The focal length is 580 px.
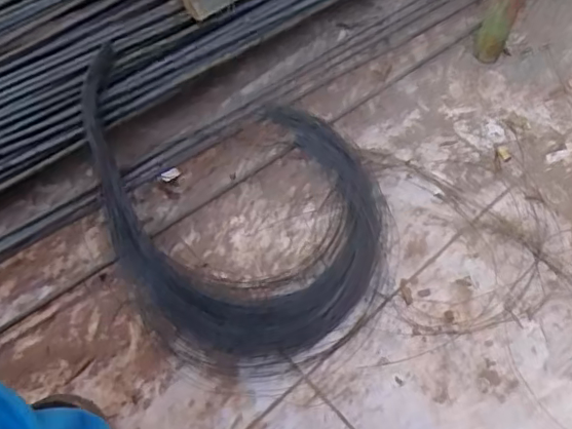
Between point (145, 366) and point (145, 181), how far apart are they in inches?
9.94

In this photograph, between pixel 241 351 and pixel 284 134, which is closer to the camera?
pixel 241 351

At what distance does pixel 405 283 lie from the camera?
73.9 centimetres

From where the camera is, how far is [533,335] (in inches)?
27.55

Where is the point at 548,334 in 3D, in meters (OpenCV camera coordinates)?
(0.317, 0.144, 0.700)

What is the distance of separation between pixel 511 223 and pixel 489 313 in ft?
0.453

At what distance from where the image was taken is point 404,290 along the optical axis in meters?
0.734

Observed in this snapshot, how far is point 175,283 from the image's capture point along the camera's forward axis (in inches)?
28.47

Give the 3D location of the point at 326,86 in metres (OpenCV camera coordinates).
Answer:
(0.061, -0.194, 0.881)

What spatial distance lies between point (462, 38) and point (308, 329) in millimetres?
530

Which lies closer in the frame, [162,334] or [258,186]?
[162,334]

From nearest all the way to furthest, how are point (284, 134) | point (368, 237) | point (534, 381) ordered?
point (534, 381)
point (368, 237)
point (284, 134)

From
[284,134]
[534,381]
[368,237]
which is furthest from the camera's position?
[284,134]

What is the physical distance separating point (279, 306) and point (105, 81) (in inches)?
15.71

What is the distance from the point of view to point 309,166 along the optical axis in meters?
0.840

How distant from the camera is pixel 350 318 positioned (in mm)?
716

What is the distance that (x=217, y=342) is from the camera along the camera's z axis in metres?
0.704

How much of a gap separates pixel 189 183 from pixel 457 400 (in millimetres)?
458

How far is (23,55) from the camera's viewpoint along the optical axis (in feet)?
2.840

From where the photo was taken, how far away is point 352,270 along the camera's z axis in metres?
0.746

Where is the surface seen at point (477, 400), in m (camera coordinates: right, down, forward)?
(0.218, 0.213, 0.664)

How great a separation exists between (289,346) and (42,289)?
0.340 metres

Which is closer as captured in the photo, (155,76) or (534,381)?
(534,381)
